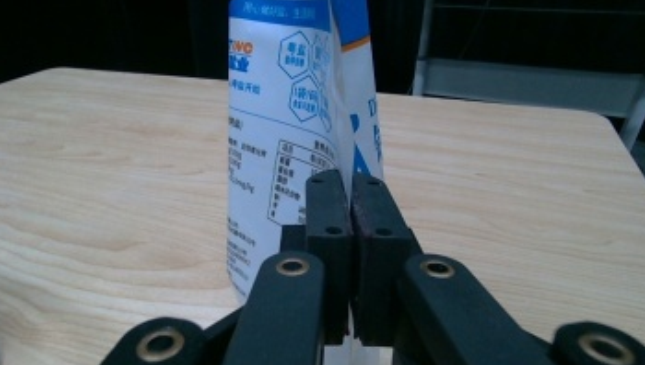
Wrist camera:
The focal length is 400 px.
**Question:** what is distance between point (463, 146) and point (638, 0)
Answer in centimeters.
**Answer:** approximately 134.3 centimeters

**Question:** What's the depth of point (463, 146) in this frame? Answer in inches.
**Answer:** approximately 14.5 inches

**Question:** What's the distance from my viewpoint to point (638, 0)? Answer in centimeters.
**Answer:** approximately 127.2 centimeters

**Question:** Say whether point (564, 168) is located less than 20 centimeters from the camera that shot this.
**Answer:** no

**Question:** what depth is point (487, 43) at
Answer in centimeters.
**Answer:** approximately 149.4 centimeters

